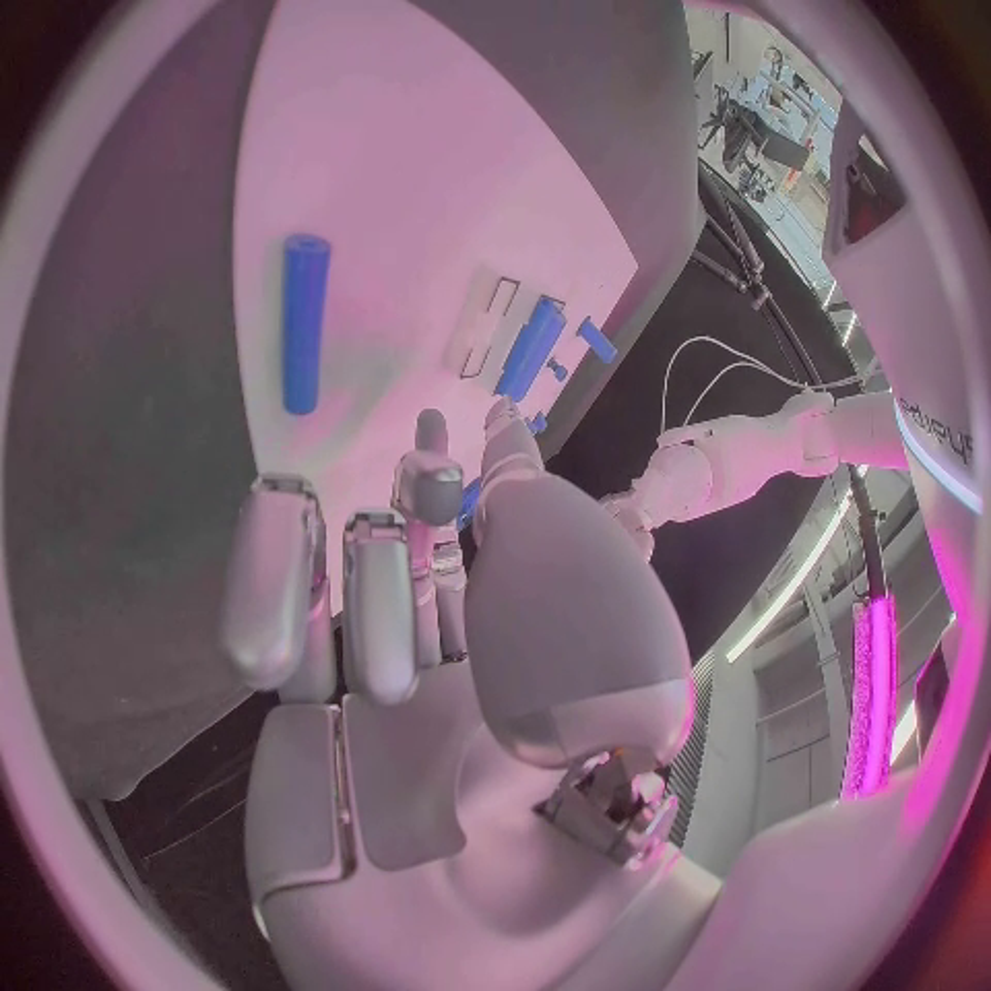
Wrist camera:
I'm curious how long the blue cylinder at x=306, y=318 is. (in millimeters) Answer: 50mm
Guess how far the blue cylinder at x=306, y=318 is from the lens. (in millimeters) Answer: 69mm
